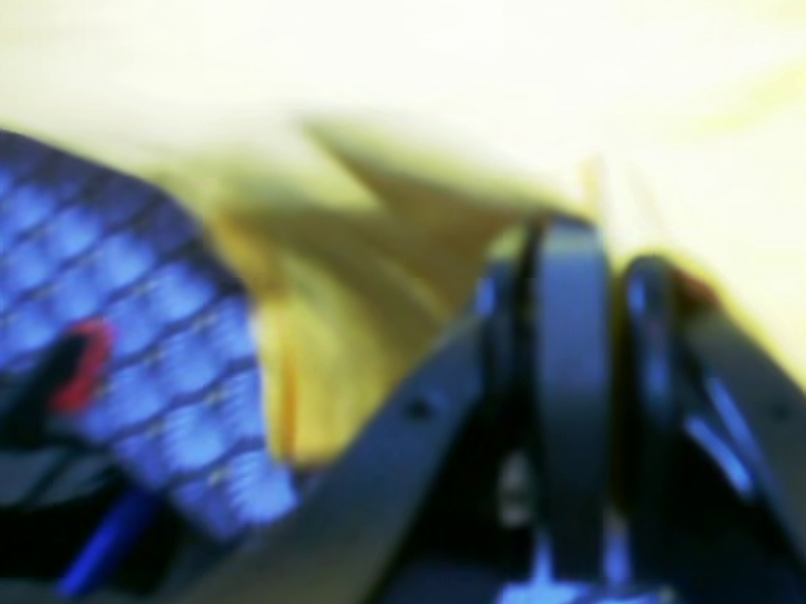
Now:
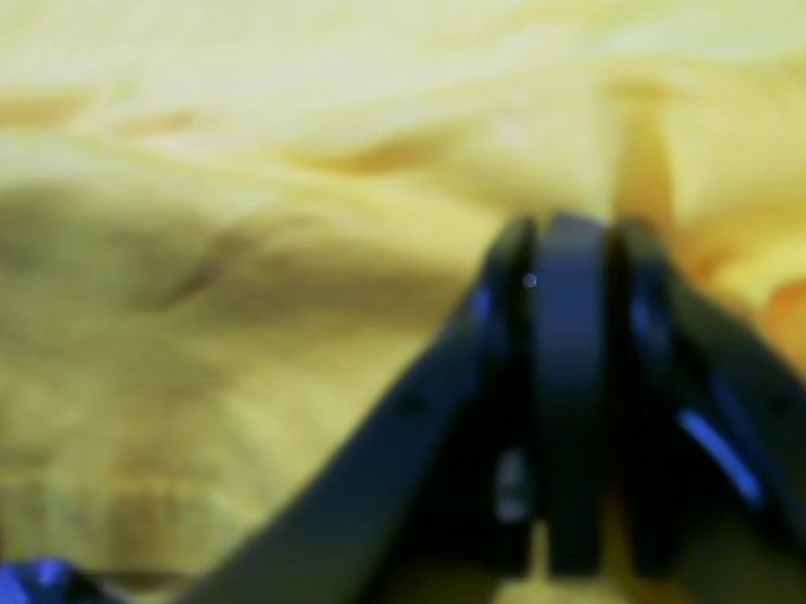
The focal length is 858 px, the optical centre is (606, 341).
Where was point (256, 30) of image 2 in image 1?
out of view
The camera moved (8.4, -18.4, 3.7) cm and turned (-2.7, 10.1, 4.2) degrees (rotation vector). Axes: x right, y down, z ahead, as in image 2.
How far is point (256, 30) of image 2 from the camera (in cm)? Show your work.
In image 1: out of view, so can't triangulate
Depth by eye ≈ 20.8 cm
